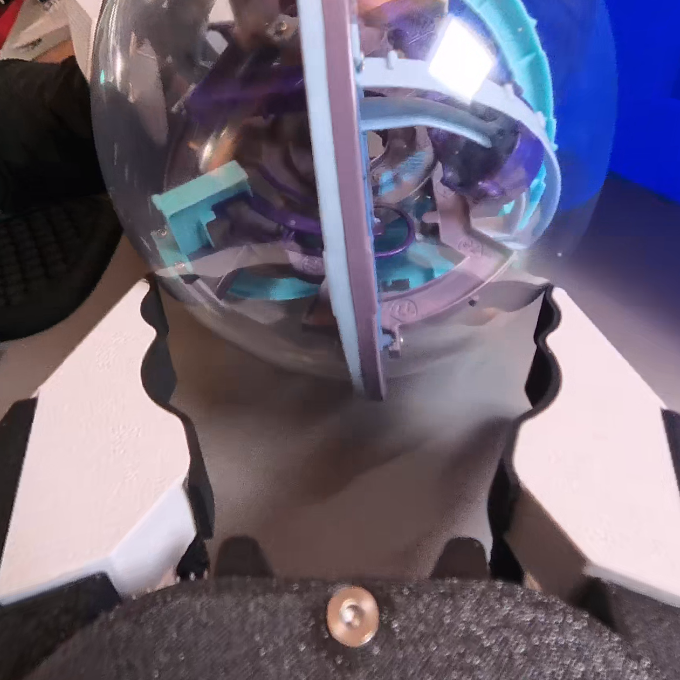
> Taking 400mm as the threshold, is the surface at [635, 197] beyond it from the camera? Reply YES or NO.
NO
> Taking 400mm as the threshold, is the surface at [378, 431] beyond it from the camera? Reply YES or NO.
NO
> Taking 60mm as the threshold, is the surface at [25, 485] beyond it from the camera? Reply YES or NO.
YES
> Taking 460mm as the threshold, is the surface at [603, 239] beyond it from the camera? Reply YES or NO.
NO
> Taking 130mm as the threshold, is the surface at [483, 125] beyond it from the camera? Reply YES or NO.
NO
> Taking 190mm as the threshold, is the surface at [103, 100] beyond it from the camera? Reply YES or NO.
NO
